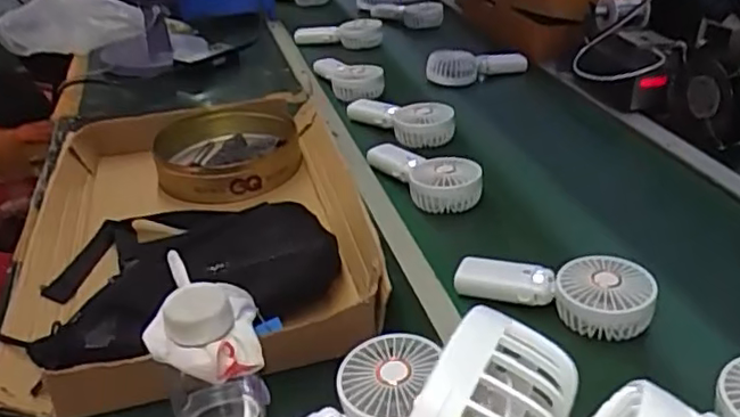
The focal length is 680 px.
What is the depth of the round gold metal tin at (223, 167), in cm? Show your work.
Edges: (156, 170), (299, 143)
Actual size ≈ 19.4 cm
Size in the image = √((299 − 156)² + (170 − 143)²) = 146 px
Distance = focal length × actual size / size in the image = 680 × 19.4 / 146 = 90.4 cm
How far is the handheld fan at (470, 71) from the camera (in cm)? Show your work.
Edges: (426, 65), (527, 69)
Actual size ≈ 18.6 cm
Size in the image = √((527 − 426)² + (69 − 65)²) = 101 px
Distance = focal length × actual size / size in the image = 680 × 18.6 / 101 = 125.2 cm
